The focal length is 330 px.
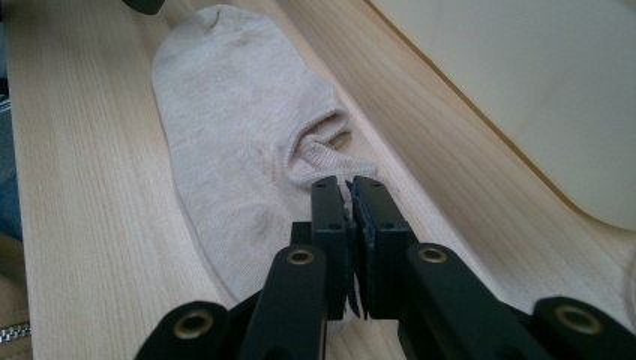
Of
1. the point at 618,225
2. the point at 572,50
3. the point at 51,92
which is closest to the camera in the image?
the point at 572,50

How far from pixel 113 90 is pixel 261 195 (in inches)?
4.73

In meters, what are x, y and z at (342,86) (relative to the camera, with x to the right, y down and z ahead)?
(0.013, -0.048, 0.169)

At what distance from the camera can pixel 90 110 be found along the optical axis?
180 mm

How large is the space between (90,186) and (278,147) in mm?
96

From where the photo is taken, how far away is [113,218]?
15.0 cm

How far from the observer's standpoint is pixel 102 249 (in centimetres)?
14.3

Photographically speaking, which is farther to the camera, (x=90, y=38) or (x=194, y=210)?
(x=90, y=38)

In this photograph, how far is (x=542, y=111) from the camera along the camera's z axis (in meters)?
0.12

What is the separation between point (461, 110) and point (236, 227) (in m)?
0.12

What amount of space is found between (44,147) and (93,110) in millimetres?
31

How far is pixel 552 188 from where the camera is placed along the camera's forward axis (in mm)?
133

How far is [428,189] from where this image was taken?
14.0cm

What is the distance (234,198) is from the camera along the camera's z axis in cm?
14.2

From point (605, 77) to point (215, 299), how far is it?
0.483 ft

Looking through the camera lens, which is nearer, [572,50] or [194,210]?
[572,50]

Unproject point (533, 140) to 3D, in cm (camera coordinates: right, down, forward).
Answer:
(8.5, -1.5, 12.7)

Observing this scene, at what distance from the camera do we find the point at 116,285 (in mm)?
136

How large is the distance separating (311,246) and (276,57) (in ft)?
0.46

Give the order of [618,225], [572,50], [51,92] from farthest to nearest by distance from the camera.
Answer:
[51,92]
[618,225]
[572,50]

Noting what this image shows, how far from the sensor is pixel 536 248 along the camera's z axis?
12.5 cm

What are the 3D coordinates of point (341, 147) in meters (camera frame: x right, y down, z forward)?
(0.011, -0.015, 0.153)

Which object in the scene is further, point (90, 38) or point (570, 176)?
point (90, 38)
